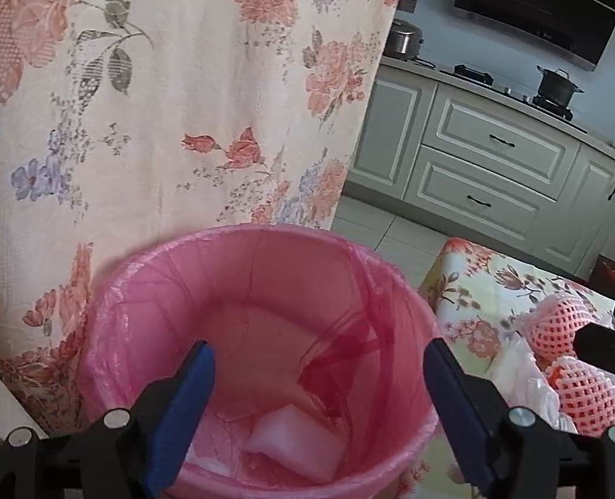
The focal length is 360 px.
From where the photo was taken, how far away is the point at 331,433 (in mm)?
332

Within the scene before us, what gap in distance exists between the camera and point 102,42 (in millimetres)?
169

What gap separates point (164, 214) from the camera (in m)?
0.294

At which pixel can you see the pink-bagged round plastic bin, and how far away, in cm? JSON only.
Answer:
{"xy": [262, 373], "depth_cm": 38.5}

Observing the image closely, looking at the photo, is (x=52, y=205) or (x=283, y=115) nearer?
(x=52, y=205)

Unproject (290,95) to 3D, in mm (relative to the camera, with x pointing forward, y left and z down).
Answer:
(376, 20, -169)

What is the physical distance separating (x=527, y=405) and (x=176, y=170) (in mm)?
333

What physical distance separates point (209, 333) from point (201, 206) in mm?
126

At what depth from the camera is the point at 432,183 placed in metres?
1.712

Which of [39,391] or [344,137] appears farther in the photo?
[344,137]

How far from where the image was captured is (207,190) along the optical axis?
13.03 inches

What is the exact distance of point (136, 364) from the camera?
0.254m

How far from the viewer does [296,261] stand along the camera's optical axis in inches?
13.02

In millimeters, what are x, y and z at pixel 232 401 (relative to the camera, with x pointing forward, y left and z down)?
(362, 81, 162)

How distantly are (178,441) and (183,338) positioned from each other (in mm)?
260

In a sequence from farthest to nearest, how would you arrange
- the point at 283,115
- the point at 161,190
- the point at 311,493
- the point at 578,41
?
the point at 578,41 > the point at 283,115 > the point at 161,190 > the point at 311,493

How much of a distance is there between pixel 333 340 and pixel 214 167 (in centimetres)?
20.3

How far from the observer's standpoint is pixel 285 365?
389 millimetres
